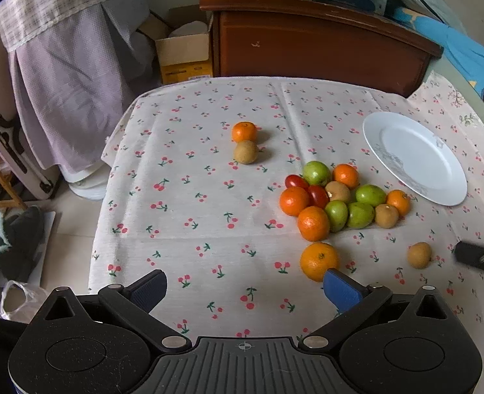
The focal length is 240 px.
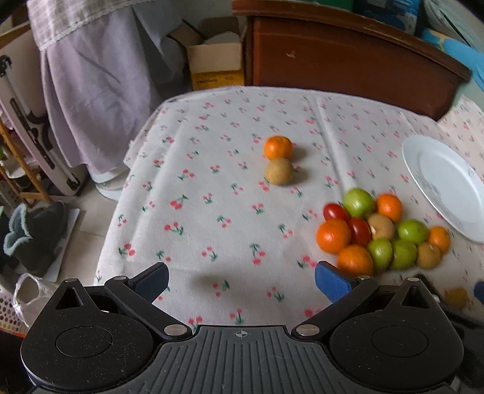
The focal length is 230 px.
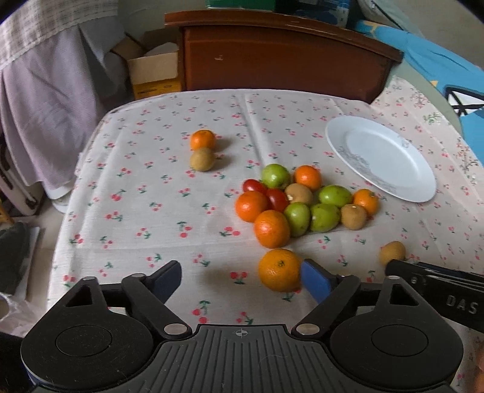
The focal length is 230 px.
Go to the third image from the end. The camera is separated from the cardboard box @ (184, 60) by 50.0 centimeters.
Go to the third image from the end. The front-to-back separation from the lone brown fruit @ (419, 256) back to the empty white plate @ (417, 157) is 11.8 centimeters.
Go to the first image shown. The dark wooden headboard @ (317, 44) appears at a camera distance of 36.7 centimeters.
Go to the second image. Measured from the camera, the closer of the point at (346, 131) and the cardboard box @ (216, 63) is the point at (346, 131).
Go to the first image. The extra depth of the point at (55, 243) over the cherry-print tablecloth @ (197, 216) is 31.9 centimeters.
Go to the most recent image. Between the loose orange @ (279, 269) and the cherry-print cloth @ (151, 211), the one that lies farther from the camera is the cherry-print cloth.
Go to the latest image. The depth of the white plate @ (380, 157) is 30.1 centimeters.
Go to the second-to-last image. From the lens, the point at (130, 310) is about 6.9 centimeters away.
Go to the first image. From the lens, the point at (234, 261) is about 20.8 centimeters away.
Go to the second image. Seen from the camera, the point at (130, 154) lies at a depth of 38.8 centimeters.
